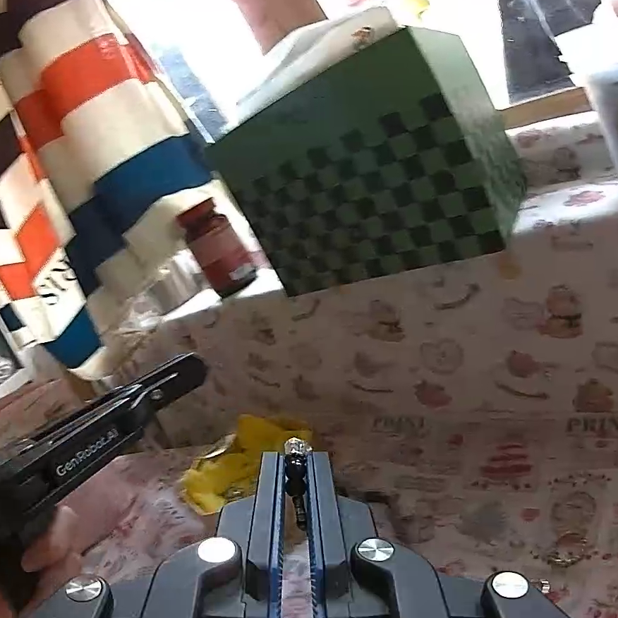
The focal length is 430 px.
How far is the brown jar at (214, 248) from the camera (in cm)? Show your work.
Actual size ≈ 5.0 cm
Edges: (196, 259), (238, 236)
Apparent size = √((238 - 196)² + (259 - 236)²) = 48 px
Depth = focal length × actual size / apparent size = 430 × 5.0 / 48 = 44.8 cm
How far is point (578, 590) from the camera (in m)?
0.158
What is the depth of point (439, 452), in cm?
31.3
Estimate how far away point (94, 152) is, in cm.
36.4
